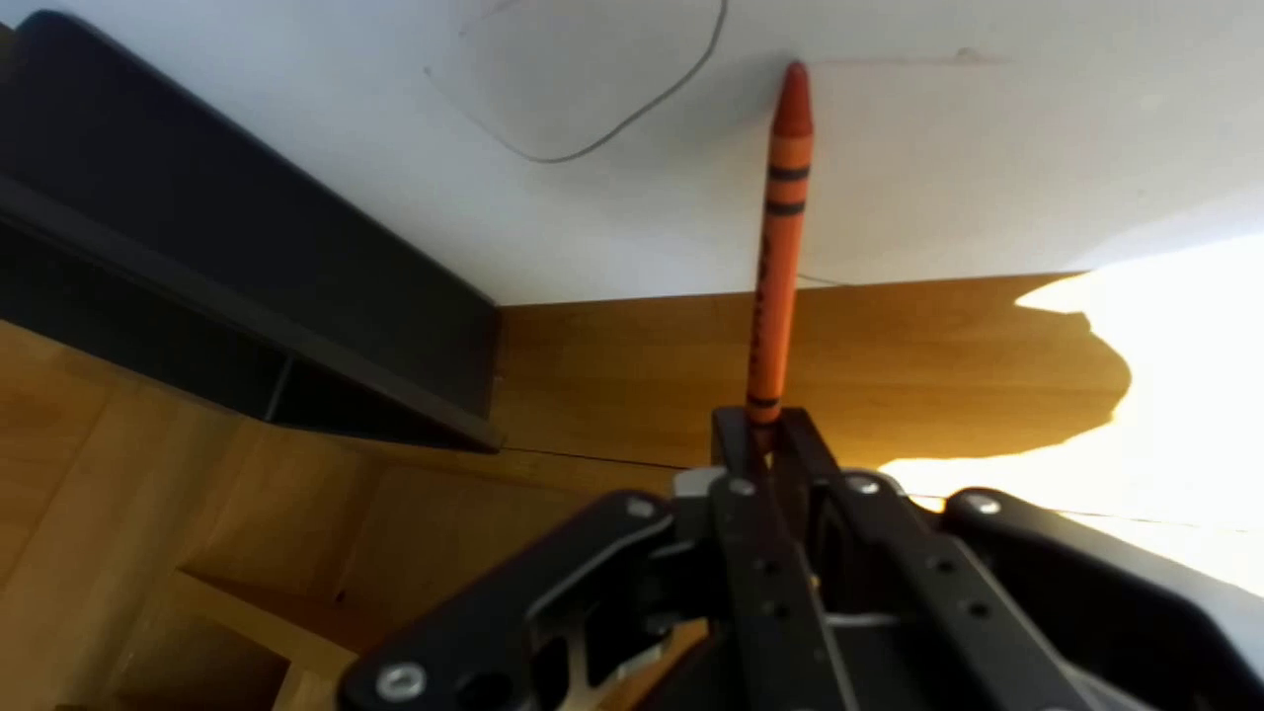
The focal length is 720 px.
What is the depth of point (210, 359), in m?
0.321
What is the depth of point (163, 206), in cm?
16.8
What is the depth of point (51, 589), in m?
0.553
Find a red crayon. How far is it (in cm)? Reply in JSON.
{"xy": [780, 247], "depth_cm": 13.4}
